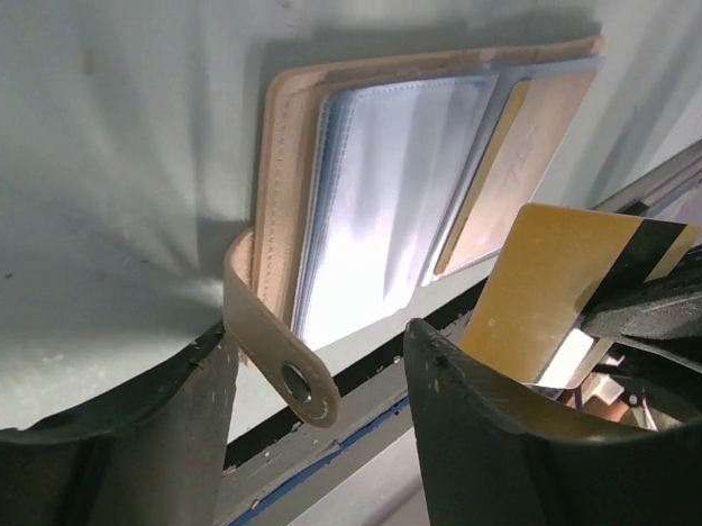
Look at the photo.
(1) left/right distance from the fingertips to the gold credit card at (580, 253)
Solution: Just about 8 cm to the right.
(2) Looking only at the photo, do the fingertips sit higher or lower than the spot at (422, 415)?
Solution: In the photo, the fingertips appear higher than the spot at (422, 415).
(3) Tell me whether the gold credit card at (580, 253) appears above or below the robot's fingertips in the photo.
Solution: In the photo, the gold credit card at (580, 253) is above the robot's fingertips.
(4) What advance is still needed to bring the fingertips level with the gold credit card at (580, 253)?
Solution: 2 cm ahead.
